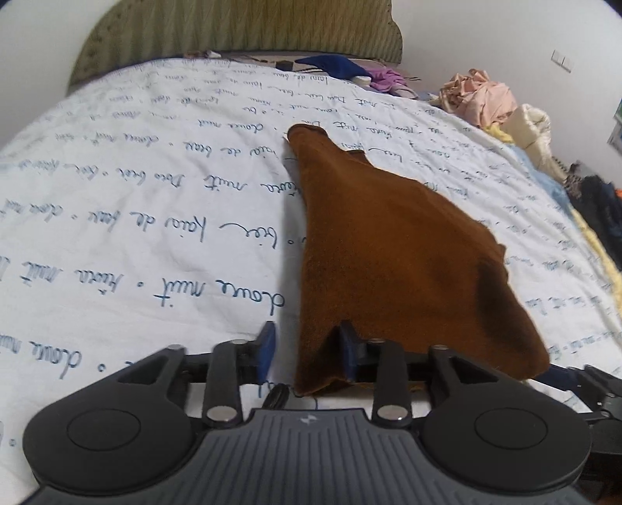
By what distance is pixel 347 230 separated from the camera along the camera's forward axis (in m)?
0.204

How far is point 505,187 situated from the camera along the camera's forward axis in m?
0.468

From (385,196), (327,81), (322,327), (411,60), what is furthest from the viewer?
(411,60)

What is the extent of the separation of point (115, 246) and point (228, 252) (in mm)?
97

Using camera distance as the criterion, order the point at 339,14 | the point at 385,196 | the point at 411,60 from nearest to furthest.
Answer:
the point at 385,196, the point at 339,14, the point at 411,60

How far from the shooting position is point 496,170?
52.2 cm

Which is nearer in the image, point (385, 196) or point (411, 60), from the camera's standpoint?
point (385, 196)

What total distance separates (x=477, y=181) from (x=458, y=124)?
293 millimetres

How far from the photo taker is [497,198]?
41.4cm

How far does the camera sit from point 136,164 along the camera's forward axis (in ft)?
0.876

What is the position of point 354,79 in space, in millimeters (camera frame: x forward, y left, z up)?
(925, -174, 664)

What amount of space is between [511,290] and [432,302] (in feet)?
0.233

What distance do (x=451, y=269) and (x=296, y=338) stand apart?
0.135m

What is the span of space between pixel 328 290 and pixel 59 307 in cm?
19.4

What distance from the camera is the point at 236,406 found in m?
0.063

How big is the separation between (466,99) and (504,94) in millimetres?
215

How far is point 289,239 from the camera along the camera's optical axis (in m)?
0.249

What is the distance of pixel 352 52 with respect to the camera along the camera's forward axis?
1.417 meters

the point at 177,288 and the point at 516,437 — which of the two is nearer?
the point at 516,437

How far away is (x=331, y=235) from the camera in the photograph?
0.200m

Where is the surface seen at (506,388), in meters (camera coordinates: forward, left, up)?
(0.061, -0.055, -0.036)

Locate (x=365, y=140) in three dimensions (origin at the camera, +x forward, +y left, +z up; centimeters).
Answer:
(42.3, -9.0, 18.5)

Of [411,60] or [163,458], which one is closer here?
[163,458]
